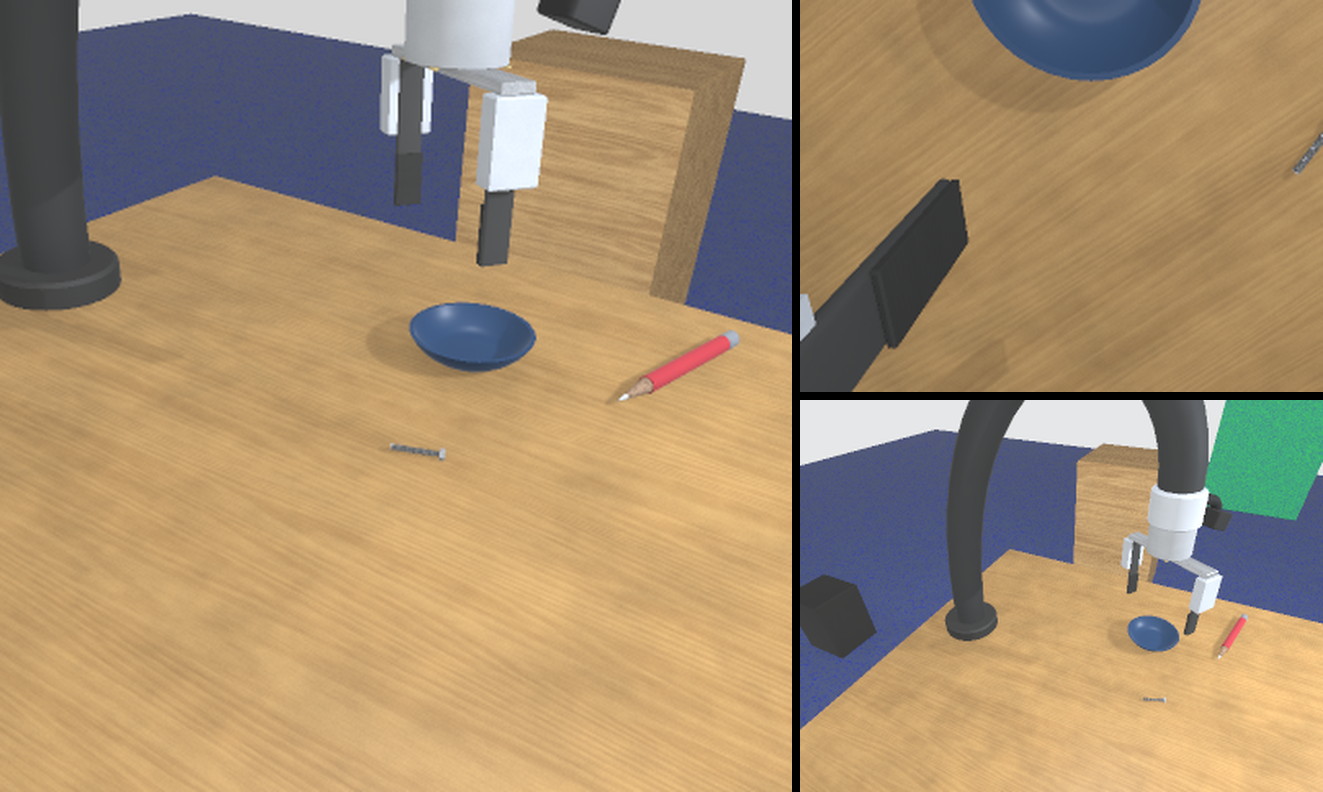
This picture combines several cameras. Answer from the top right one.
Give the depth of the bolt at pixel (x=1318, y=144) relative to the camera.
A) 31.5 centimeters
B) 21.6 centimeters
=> B)
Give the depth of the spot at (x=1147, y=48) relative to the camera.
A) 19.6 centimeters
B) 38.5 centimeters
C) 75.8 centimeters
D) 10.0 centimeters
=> A)
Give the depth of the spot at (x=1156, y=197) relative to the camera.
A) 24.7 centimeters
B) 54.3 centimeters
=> A)
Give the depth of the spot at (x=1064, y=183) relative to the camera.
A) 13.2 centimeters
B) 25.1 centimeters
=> B)
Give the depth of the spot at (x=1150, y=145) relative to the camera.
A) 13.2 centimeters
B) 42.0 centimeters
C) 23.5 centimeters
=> C)
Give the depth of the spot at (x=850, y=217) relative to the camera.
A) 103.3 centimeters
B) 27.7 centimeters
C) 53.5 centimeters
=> B)
